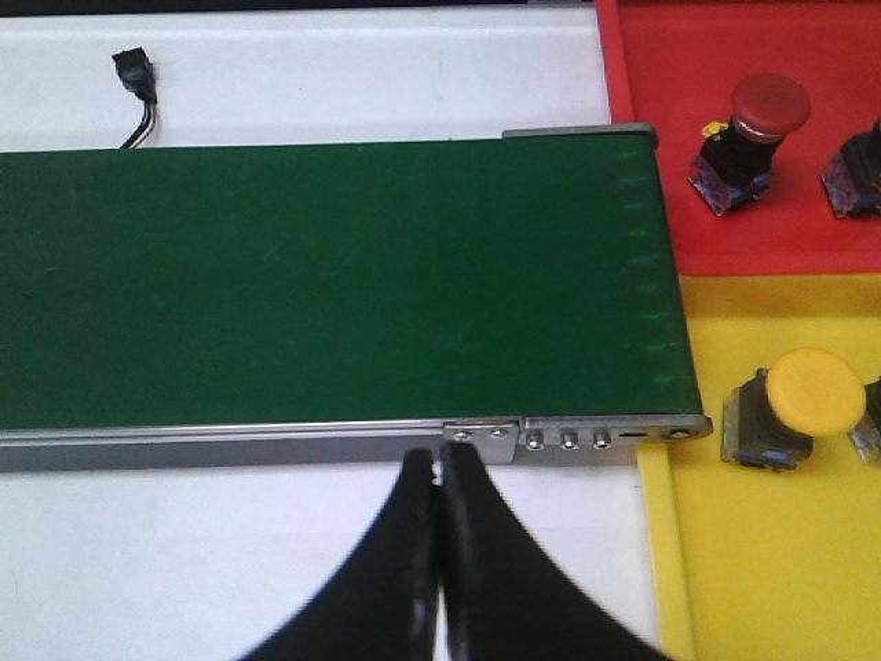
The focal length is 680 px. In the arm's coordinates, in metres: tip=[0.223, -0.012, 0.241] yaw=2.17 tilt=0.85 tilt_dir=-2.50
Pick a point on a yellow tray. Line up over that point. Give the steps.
Yellow tray: pixel (768, 557)
Going straight down, the gripper lands at: (479, 611)
Error right in the image ≈ 0.137 m
Error up in the image ≈ 0.021 m
Image right, in the arm's axes = (cos(yaw), sin(yaw)) = (cos(2.17), sin(2.17)) = (-0.564, 0.826)
Image up, in the arm's axes = (-sin(yaw), cos(yaw)) = (-0.826, -0.564)
Move = error right × image right + error up × image up = 0.137 × (-0.564, 0.826) + 0.021 × (-0.826, -0.564) = (-0.095, 0.101) m
New position = tip + move = (0.223, -0.012) + (-0.095, 0.101) = (0.128, 0.089) m
Length of the move = √((-0.095)² + 0.101²) = 0.139 m
Lined up to begin with (within 0.02 m)? 0.139 ≥ 0.02, so no
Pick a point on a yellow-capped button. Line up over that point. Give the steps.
Yellow-capped button: pixel (815, 391)
Going straight down, the gripper lands at: (479, 611)
Error right in the image ≈ 0.141 m
Error up in the image ≈ 0.074 m
Image right, in the arm's axes = (cos(yaw), sin(yaw)) = (cos(2.17), sin(2.17)) = (-0.564, 0.826)
Image up, in the arm's axes = (-sin(yaw), cos(yaw)) = (-0.826, -0.564)
Move = error right × image right + error up × image up = 0.141 × (-0.564, 0.826) + 0.074 × (-0.826, -0.564) = (-0.141, 0.075) m
New position = tip + move = (0.223, -0.012) + (-0.141, 0.075) = (0.082, 0.063) m
Length of the move = √((-0.141)² + 0.075²) = 0.160 m
Lined up to begin with (within 0.02 m)? 0.160 ≥ 0.02, so no
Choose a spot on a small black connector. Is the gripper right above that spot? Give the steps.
Small black connector: pixel (132, 65)
Going straight down, the gripper lands at: (479, 611)
Error right in the image ≈ -0.215 m
Error up in the image ≈ 0.333 m
Image right, in the arm's axes = (cos(yaw), sin(yaw)) = (cos(2.17), sin(2.17)) = (-0.564, 0.826)
Image up, in the arm's axes = (-sin(yaw), cos(yaw)) = (-0.826, -0.564)
Move = error right × image right + error up × image up = -0.215 × (-0.564, 0.826) + 0.333 × (-0.826, -0.564) = (-0.154, -0.365) m
New position = tip + move = (0.223, -0.012) + (-0.154, -0.365) = (0.069, -0.377) m
Length of the move = √((-0.154)² + (-0.365)²) = 0.396 m
Lined up (within 0.02 m)? 0.396 ≥ 0.02, so no
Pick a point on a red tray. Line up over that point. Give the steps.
Red tray: pixel (677, 55)
Going straight down, the gripper lands at: (479, 611)
Error right in the image ≈ 0.148 m
Error up in the image ≈ 0.341 m
Image right, in the arm's axes = (cos(yaw), sin(yaw)) = (cos(2.17), sin(2.17)) = (-0.564, 0.826)
Image up, in the arm's axes = (-sin(yaw), cos(yaw)) = (-0.826, -0.564)
Move = error right × image right + error up × image up = 0.148 × (-0.564, 0.826) + 0.341 × (-0.826, -0.564) = (-0.365, -0.070) m
New position = tip + move = (0.223, -0.012) + (-0.365, -0.070) = (-0.142, -0.082) m
Length of the move = √((-0.365)² + (-0.070)²) = 0.372 m
Lined up to begin with (within 0.02 m)? 0.372 ≥ 0.02, so no
